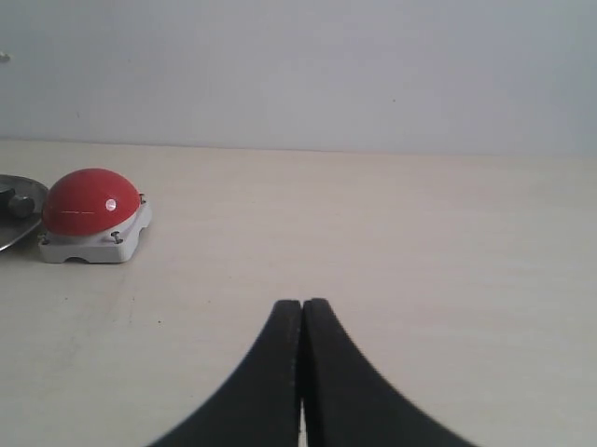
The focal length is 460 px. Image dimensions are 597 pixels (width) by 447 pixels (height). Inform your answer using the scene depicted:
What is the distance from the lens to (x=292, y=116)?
26.19 inches

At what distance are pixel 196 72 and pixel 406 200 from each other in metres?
0.334

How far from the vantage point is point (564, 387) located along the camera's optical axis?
325 mm

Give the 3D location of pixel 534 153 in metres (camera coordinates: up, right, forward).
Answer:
(0.076, 0.347, 0.677)

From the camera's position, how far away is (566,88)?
623 millimetres

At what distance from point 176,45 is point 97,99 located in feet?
0.490

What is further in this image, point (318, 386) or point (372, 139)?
point (372, 139)

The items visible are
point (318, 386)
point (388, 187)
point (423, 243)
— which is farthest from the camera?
point (388, 187)

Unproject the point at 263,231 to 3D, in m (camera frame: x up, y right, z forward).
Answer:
(-0.028, -0.036, 0.494)

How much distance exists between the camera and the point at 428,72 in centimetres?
62.0

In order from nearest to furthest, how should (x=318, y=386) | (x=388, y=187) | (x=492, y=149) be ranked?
1. (x=318, y=386)
2. (x=388, y=187)
3. (x=492, y=149)

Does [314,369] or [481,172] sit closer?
[314,369]

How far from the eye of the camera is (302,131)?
2.222ft

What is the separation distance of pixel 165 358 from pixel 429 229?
0.301 m

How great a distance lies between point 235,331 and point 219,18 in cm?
41.5

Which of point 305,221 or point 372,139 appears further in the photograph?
point 372,139

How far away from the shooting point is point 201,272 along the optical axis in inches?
16.98

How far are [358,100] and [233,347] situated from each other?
0.413 meters

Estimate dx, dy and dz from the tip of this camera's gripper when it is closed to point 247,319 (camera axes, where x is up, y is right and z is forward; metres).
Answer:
(-0.061, -0.042, 0.258)

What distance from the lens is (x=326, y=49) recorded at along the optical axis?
0.610 meters

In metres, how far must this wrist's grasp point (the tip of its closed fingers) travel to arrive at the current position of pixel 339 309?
0.278

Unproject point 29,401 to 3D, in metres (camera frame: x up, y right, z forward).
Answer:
(-0.132, -0.179, 0.311)

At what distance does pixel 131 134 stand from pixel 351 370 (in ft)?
2.228

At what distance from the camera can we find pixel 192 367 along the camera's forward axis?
33.6 centimetres

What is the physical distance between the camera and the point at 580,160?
2.185 feet

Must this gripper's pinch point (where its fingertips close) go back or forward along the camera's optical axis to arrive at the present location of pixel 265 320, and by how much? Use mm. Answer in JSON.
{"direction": "forward", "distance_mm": 258}

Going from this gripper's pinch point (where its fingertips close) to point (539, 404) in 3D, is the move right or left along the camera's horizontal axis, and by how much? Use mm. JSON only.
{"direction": "right", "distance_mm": 162}
